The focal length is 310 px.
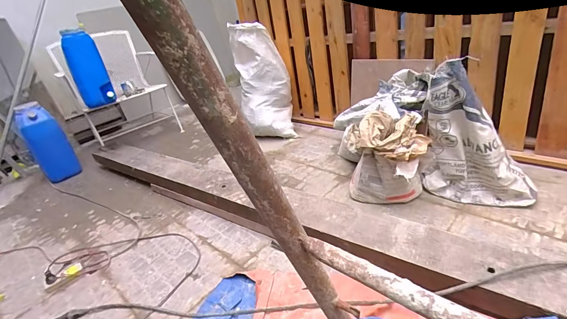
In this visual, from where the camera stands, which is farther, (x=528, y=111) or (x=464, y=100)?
(x=528, y=111)

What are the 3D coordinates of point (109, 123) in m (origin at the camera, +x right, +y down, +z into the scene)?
(-1.230, -0.256, 2.210)

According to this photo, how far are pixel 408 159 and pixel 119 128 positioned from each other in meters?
1.995

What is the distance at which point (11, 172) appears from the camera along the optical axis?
1856 millimetres

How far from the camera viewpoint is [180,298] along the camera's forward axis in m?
0.926

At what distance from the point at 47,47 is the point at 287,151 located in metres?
1.475

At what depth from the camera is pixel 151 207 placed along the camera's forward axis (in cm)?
138.2

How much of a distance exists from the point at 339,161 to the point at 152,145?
1162 millimetres

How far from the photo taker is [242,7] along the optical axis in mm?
1818

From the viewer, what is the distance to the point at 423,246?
2.583ft

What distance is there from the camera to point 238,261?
3.339 feet

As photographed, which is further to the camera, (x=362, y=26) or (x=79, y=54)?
(x=79, y=54)

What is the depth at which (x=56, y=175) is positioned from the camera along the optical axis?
173.3 centimetres

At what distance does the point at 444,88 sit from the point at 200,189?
0.923 metres

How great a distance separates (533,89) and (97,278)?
1638 millimetres

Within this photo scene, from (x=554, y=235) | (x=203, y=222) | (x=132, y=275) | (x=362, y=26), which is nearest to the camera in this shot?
(x=554, y=235)

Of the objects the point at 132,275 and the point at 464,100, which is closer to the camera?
the point at 464,100

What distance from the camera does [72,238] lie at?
1285 mm

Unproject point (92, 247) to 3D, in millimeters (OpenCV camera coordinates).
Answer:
(-721, 332, 1181)

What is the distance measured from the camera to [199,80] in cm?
26.8

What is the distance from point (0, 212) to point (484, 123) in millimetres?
2130

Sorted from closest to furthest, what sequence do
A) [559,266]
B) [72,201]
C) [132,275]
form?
[559,266] < [132,275] < [72,201]

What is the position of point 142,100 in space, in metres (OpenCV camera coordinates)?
(-1.066, -0.445, 2.363)
